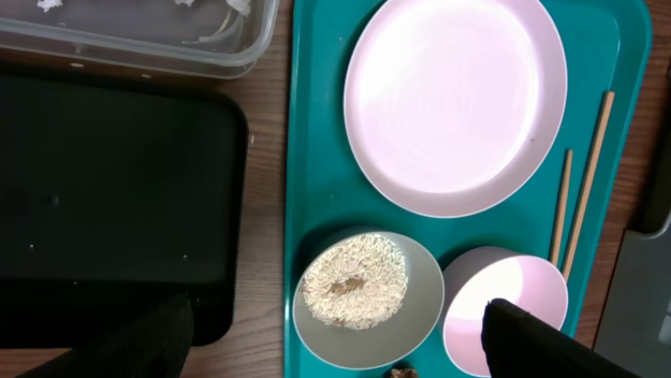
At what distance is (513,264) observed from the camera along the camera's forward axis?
1.061ft

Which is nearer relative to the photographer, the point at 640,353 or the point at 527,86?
the point at 527,86

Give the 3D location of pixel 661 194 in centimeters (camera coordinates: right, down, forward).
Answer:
(31.8, 0.6, 33.3)

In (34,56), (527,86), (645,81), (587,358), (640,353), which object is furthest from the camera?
(640,353)

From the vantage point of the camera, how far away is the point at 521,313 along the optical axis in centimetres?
8.1

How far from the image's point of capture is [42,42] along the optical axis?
223 millimetres

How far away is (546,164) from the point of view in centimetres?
31.9

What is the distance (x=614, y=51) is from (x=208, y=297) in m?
0.41

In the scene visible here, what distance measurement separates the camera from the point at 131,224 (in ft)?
0.87

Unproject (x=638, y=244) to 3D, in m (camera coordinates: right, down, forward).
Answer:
(0.307, 0.056, 0.347)

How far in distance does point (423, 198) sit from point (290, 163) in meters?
0.12

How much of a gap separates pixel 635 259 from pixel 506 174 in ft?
0.61

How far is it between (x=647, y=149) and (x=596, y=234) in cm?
10.0

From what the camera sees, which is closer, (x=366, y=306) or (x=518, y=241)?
(x=366, y=306)

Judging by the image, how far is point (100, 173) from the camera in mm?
252

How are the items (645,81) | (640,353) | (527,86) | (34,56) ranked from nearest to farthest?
(34,56)
(527,86)
(645,81)
(640,353)

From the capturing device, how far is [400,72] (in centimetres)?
26.7

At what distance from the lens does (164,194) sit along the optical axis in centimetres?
26.4

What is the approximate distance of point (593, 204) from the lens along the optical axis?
33.0cm

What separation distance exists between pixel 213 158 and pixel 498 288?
11.42 inches

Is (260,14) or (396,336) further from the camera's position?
(396,336)

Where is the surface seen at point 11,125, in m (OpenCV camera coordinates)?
(-0.217, -0.043, 0.234)

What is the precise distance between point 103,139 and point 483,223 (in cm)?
31.9
